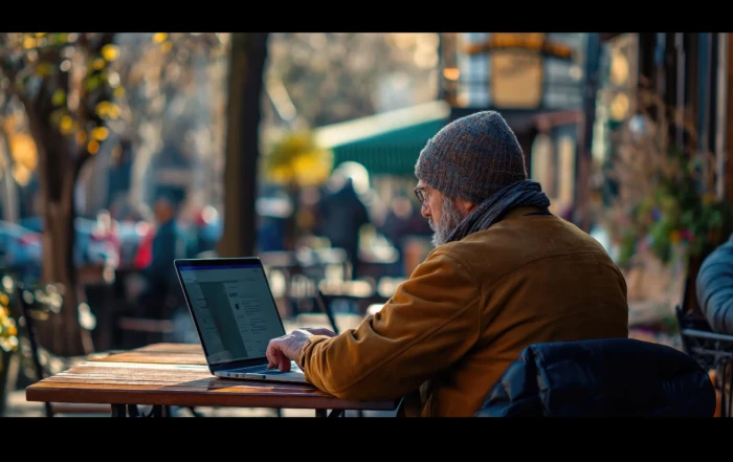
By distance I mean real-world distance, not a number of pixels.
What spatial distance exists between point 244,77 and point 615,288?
12782mm

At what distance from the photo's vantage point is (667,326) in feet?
41.4

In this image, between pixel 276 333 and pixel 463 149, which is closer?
pixel 463 149

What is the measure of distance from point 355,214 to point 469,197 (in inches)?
921

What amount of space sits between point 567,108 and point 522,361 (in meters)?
17.5

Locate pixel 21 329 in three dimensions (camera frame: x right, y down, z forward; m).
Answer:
(-2.18, 0.62, 11.99)

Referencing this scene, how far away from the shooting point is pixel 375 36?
215 ft

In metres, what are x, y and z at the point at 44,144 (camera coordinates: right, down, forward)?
(-3.03, -0.82, 17.85)

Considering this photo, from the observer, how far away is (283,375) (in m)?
5.90

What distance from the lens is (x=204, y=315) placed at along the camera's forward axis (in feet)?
20.1

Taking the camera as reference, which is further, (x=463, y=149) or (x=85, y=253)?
(x=85, y=253)

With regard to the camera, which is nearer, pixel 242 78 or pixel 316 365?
pixel 316 365

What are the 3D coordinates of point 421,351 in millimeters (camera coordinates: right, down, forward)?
(148, 325, 5121)

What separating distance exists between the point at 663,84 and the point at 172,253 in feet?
19.1

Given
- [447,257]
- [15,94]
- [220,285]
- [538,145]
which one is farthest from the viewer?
[538,145]

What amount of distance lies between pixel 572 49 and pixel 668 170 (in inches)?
321

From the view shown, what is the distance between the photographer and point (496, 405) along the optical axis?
484 centimetres

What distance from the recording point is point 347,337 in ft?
17.5

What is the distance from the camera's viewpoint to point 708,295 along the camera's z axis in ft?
23.8

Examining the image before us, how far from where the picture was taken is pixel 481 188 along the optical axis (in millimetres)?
5555

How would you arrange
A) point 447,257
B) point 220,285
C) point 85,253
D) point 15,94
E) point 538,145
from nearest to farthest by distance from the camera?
point 447,257
point 220,285
point 15,94
point 85,253
point 538,145

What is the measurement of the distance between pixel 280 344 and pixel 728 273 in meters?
2.10

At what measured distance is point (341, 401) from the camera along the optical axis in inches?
212
